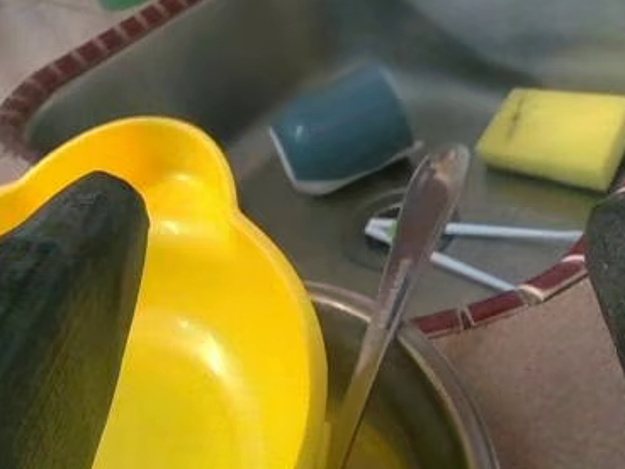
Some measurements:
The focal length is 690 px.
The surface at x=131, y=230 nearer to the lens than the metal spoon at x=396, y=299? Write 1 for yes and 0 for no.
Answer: 1
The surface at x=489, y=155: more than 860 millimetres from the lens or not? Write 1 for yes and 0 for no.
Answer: 0
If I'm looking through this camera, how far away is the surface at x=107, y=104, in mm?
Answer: 509 millimetres
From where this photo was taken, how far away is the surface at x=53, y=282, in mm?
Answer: 70 millimetres
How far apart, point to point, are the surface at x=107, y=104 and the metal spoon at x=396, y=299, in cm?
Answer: 39.3 centimetres
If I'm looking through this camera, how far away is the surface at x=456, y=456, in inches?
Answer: 5.8 inches
